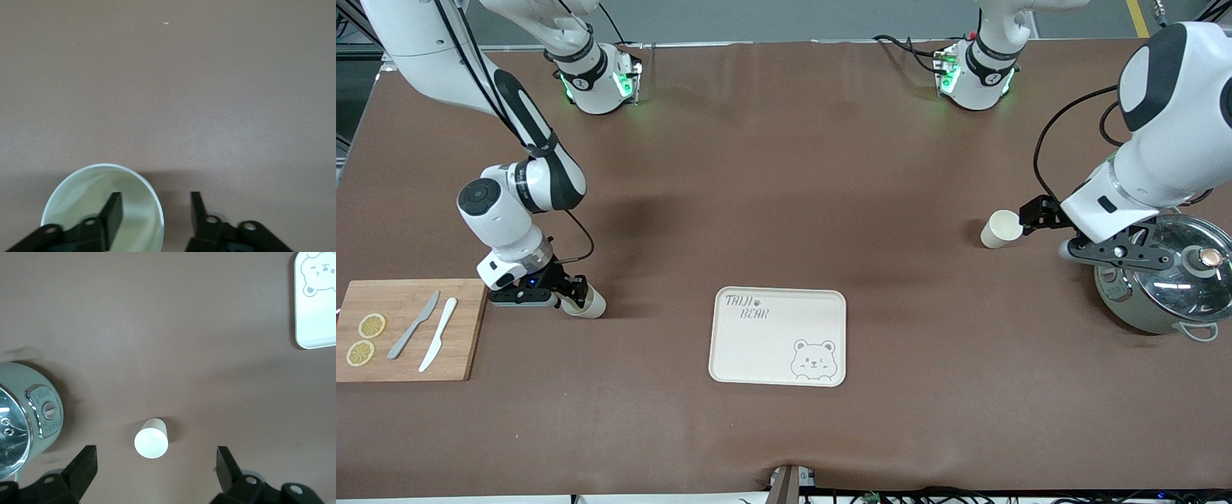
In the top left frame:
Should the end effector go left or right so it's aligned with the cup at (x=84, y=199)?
left
